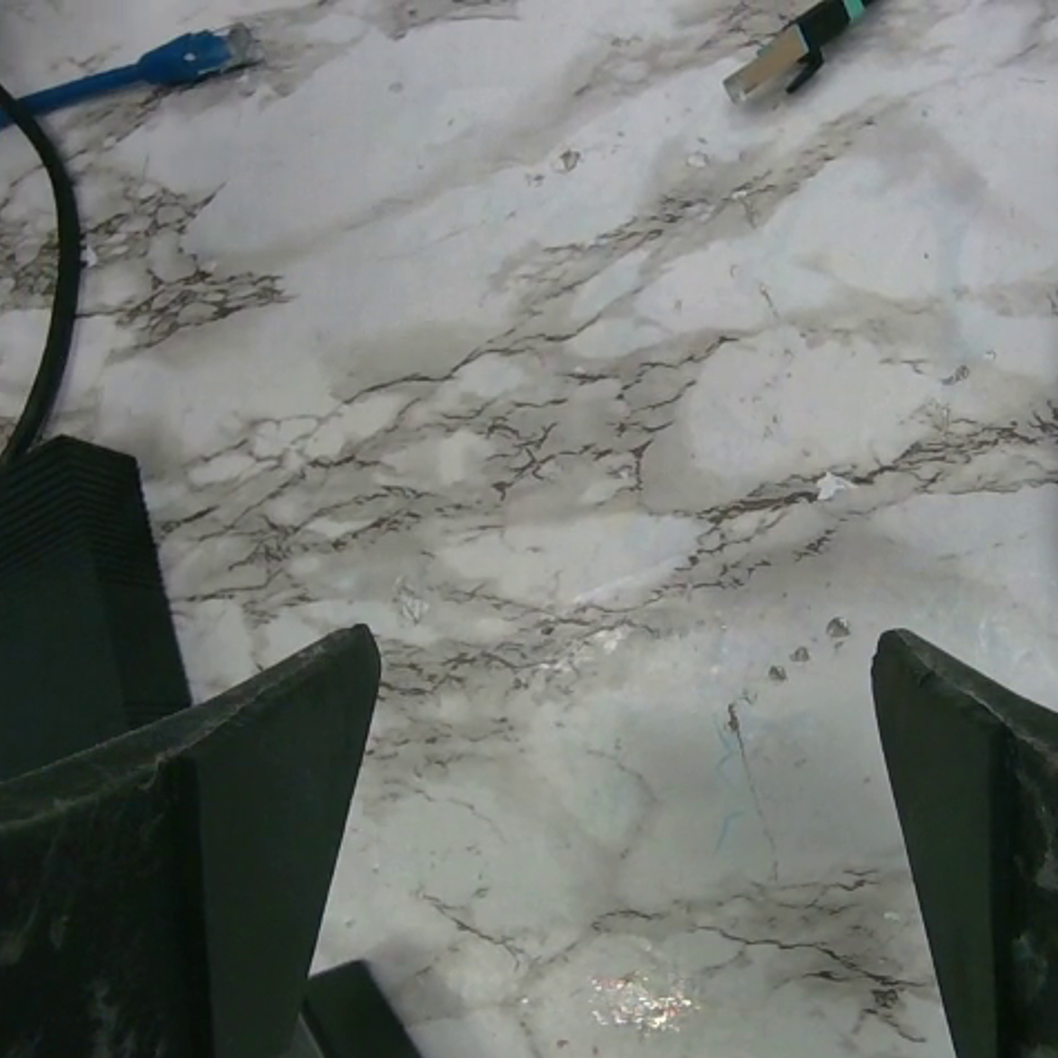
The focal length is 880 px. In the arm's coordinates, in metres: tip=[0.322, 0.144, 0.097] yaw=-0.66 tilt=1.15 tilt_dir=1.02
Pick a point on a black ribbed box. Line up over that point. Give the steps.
Black ribbed box: pixel (56, 644)
Spot straight below the gripper: (715, 697)
Offset right in the picture ≈ -0.186 m
Offset up in the picture ≈ 0.019 m
Picture right, in the arm's axes = (cos(yaw), sin(yaw)) = (cos(-0.66), sin(-0.66)) = (0.790, -0.613)
Picture up, in the arm's axes = (-sin(yaw), cos(yaw)) = (0.613, 0.790)
Move = offset right × picture right + offset up × picture up = -0.186 × (0.790, -0.613) + 0.019 × (0.613, 0.790) = (-0.135, 0.129) m
New position = tip + move = (0.322, 0.144) + (-0.135, 0.129) = (0.187, 0.273) m
Length of the move = √((-0.135)² + 0.129²) = 0.187 m
Lined up to begin with (within 0.02 m)? 0.187 ≥ 0.02, so no
